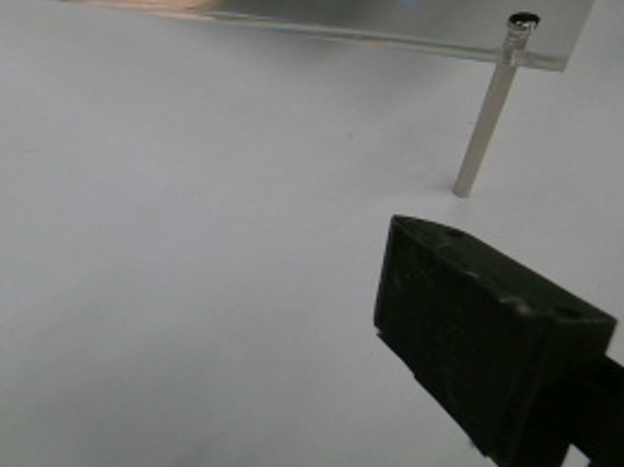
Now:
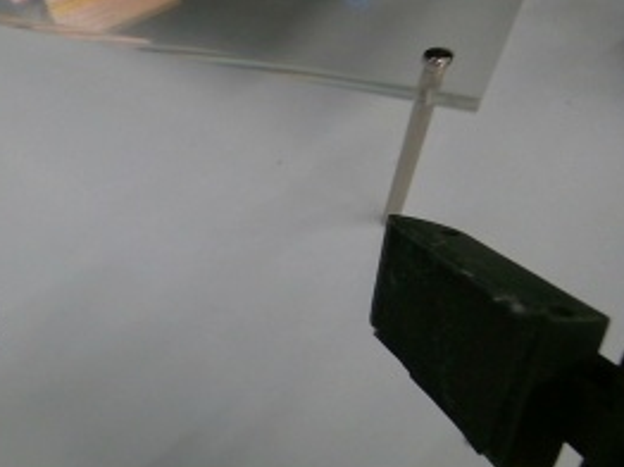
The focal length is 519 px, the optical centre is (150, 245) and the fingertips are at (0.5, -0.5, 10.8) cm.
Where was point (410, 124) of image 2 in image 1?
[490, 88]
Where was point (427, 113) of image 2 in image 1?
[509, 76]
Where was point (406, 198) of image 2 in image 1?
[479, 168]
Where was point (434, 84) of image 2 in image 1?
[519, 46]
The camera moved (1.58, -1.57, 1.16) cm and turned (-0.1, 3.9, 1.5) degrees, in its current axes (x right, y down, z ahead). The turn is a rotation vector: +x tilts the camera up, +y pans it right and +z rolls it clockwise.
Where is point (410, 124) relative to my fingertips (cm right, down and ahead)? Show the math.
In image 1: (490, 88)
Lens distortion: small
Without the rotation = (490, 88) rotated by (0.1, -3.9, -1.5) degrees = (438, 85)
Disparity in y = 85 - 124 = -39 px
Pixels from centre = 85 - 245 = -160 px
Depth = (focal length * move down - pixels from centre * move ahead) / disparity = (519 * (-1.57) - (-160) * 1.16) / (-39) = (-814.83 - (-185.6)) / (-39) = -629.23 / (-39) = 16.1 cm
Right of the camera = (x - centre x) * depth / focal length = (410 - 150) * 16.1 / 519 = 8.1 cm
Down from the camera = (y - centre y) * depth / focal length = (124 - 245) * 16.1 / 519 = -3.8 cm
Offset = (right, down, depth) - fingertips = (8.1, -3.8, 16.1) - (0.5, -0.5, 10.8) = (7.6, -3.3, 5.3) cm
Would closing now pinch that exact spot? no
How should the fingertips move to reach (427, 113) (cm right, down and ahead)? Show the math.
In image 1: (509, 76)
Lens distortion: small
Without the rotation = (509, 76) rotated by (0.1, -3.9, -1.5) degrees = (455, 74)
Disparity in y = 74 - 113 = -39 px
Pixels from centre = 74 - 245 = -171 px
Depth = (focal length * move down - pixels from centre * move ahead) / disparity = (519 * (-1.57) - (-171) * 1.16) / (-39) = (-814.83 - (-198.36)) / (-39) = -616.47 / (-39) = 15.8 cm
Right of the camera = (x - centre x) * depth / focal length = (427 - 150) * 15.8 / 519 = 8.4 cm
Down from the camera = (y - centre y) * depth / focal length = (113 - 245) * 15.8 / 519 = -4.0 cm
Offset = (right, down, depth) - fingertips = (8.4, -4.0, 15.8) - (0.5, -0.5, 10.8) = (7.9, -3.5, 5.0) cm
Would closing now pinch that exact spot? no
